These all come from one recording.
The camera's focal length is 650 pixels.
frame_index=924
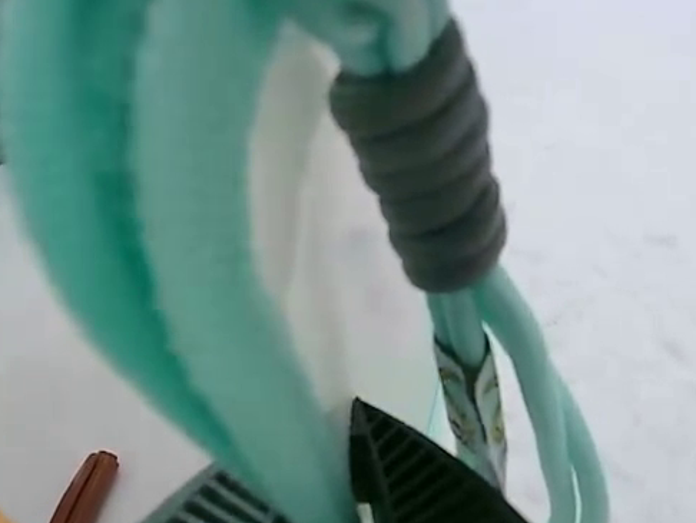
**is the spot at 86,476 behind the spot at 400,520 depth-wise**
yep

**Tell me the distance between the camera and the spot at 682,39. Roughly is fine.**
approx. 30 centimetres

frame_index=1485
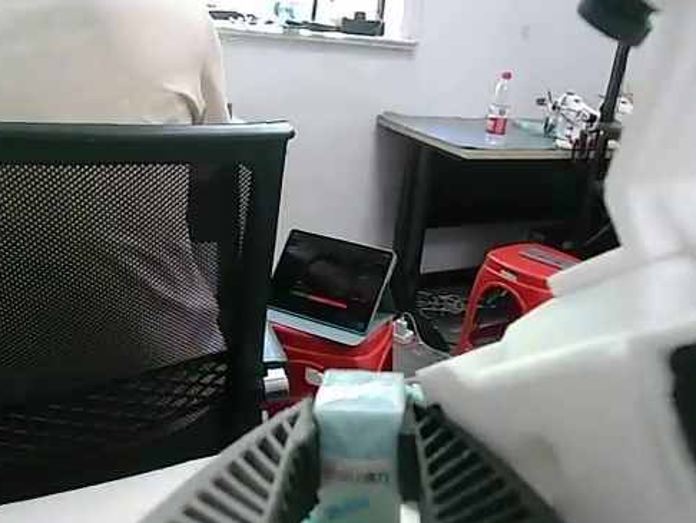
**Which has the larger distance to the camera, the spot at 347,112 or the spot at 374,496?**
the spot at 347,112

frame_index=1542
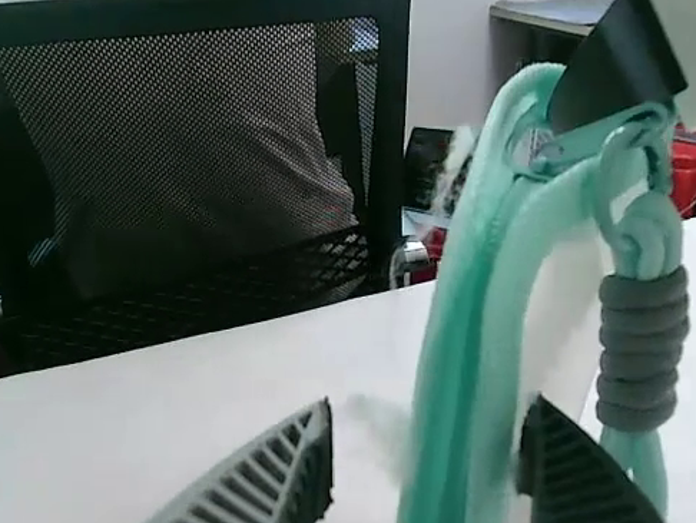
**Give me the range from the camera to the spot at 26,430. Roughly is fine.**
approx. 32 centimetres

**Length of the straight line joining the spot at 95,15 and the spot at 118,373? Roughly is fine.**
approx. 30 centimetres

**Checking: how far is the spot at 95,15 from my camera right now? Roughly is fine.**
approx. 51 centimetres

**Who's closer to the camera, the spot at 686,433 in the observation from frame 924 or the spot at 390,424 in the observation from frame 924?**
the spot at 390,424 in the observation from frame 924

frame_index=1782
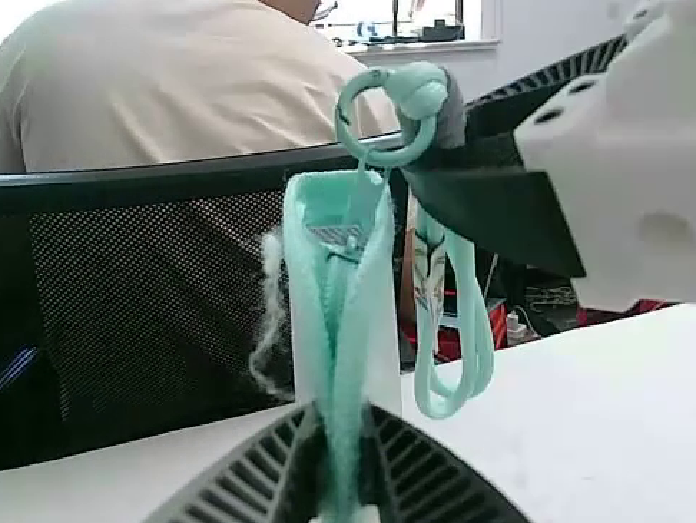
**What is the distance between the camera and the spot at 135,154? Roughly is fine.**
approx. 57 centimetres

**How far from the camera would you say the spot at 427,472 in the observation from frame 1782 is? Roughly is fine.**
approx. 11 centimetres

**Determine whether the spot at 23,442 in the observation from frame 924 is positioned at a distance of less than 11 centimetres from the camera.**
nope

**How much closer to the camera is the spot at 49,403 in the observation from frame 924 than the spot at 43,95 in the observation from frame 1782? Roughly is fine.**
33 centimetres

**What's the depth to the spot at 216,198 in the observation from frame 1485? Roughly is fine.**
approx. 56 centimetres

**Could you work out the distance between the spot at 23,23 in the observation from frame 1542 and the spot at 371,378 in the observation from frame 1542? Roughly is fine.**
approx. 39 centimetres

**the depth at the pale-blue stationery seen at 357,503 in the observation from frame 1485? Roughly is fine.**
approx. 12 centimetres

